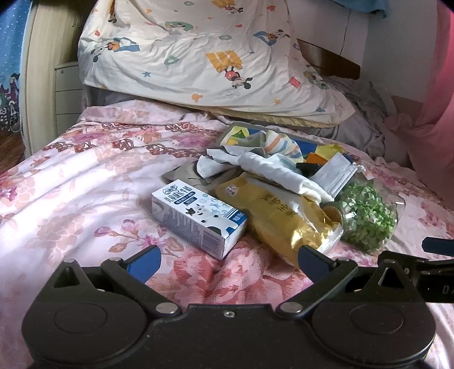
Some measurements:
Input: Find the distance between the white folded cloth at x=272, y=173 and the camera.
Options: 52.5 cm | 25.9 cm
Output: 25.9 cm
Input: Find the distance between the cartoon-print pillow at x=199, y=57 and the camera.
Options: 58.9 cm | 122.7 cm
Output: 58.9 cm
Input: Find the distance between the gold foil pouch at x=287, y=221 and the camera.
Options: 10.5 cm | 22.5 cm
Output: 22.5 cm
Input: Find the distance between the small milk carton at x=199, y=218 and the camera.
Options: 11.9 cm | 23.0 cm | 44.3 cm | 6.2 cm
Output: 23.0 cm
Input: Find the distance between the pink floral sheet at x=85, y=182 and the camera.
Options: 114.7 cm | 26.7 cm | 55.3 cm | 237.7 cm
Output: 26.7 cm
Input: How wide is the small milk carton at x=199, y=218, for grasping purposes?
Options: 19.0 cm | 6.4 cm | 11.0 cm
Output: 6.4 cm
